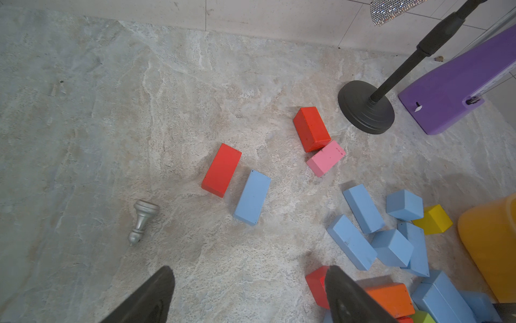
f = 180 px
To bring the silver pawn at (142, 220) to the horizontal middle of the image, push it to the right.
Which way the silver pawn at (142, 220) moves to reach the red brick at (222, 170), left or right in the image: right.
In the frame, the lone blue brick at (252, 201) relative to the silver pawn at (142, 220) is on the right.
